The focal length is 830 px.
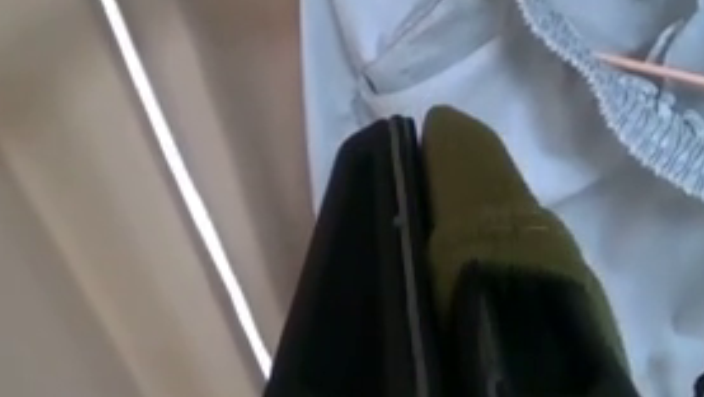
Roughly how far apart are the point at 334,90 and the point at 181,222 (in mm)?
191

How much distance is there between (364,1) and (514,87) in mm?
88

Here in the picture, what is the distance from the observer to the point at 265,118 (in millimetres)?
546

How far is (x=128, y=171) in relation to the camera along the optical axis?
53.7 cm

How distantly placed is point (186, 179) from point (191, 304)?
130 millimetres

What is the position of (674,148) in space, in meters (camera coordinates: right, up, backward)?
(0.128, 0.020, -0.325)

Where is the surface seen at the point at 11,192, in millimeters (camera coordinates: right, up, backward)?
(-213, 4, -512)

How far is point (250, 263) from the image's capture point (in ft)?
2.088

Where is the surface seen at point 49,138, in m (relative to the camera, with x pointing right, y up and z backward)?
(-0.183, 0.036, -0.496)

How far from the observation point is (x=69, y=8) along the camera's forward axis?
446mm

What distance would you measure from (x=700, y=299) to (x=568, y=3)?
0.166 meters

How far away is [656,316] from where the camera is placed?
44.3 cm

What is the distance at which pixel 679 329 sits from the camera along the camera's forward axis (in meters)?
0.436

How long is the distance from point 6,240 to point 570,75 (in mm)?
375

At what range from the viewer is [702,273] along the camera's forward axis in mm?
407

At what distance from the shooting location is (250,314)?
2.244 feet

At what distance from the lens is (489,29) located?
0.368 meters
